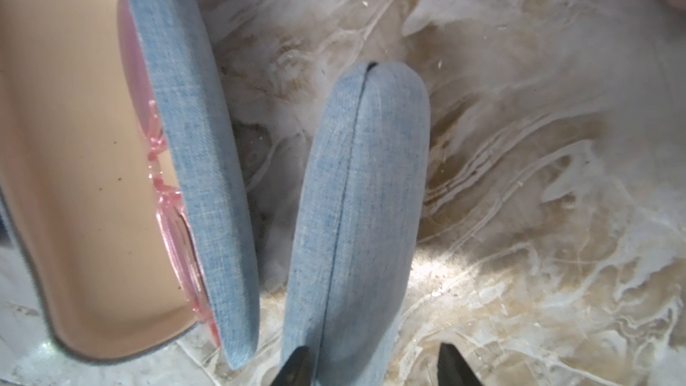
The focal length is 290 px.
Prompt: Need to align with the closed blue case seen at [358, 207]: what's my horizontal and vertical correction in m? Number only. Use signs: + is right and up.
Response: (-0.006, 0.049)

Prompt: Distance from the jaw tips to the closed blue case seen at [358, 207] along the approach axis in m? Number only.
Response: 0.009

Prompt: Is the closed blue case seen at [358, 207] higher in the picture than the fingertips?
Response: yes

